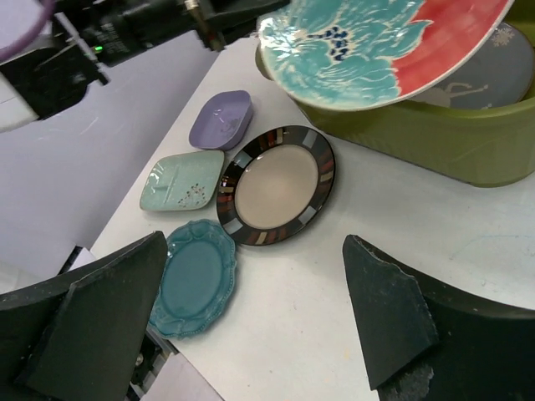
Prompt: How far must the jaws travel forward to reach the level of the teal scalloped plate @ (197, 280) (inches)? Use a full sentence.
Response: The remaining forward travel before the fingers are even with the teal scalloped plate @ (197, 280) is 6.7 inches.

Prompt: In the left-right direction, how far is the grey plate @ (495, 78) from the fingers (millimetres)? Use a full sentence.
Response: The side offset from the fingertips to the grey plate @ (495, 78) works out to 288 millimetres right.

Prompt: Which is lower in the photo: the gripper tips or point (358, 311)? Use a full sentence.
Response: In the photo, point (358, 311) appears lower than the gripper tips.

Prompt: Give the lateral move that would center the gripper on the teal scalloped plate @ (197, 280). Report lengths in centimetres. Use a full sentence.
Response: Taken left-right from the claw, the teal scalloped plate @ (197, 280) is located 11.3 centimetres left.

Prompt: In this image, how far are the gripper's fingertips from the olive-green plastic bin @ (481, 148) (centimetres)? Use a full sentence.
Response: The olive-green plastic bin @ (481, 148) sits 27.0 centimetres from the gripper's fingertips.

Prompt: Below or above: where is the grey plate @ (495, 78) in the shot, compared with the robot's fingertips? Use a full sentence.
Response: The grey plate @ (495, 78) appears above the robot's fingertips in the shot.

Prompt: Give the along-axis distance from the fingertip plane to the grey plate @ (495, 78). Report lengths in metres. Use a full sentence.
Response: The approach depth from the fingertips to the grey plate @ (495, 78) is about 0.298 metres.

